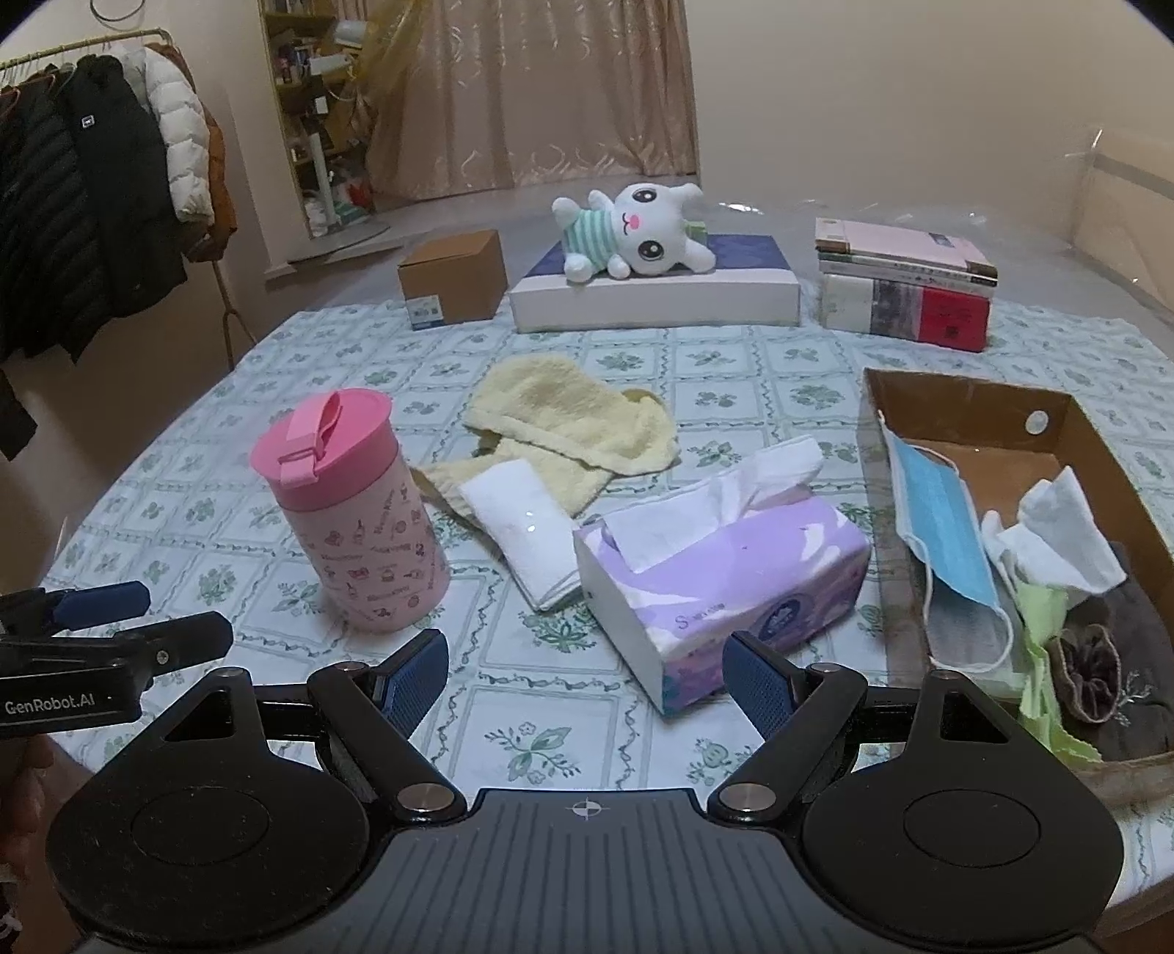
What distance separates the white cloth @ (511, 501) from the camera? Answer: 35.9cm
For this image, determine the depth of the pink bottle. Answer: 25.4cm
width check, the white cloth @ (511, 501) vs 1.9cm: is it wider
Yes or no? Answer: Yes
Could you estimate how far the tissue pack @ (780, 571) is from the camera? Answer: 24.7cm
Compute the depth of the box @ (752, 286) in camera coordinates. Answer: 57.2cm
